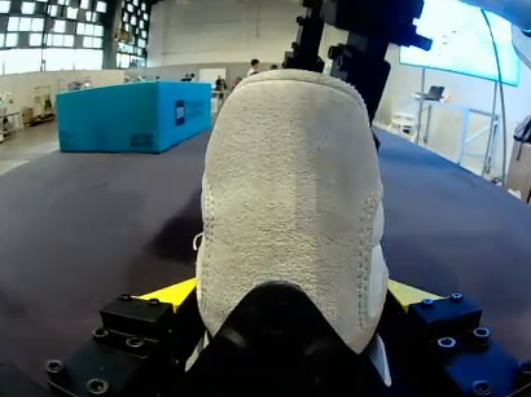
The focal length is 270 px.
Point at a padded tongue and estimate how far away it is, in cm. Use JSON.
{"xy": [293, 215], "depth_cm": 8.3}
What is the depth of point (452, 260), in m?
0.202
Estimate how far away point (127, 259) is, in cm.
17.9
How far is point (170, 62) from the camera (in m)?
6.474
